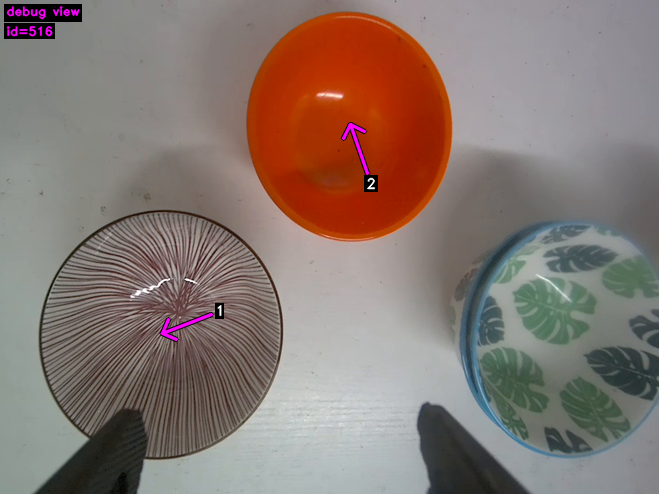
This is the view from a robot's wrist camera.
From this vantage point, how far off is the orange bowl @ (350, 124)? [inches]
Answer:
9.1
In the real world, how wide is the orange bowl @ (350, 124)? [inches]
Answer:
4.4
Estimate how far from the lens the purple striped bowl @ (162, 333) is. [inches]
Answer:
8.4
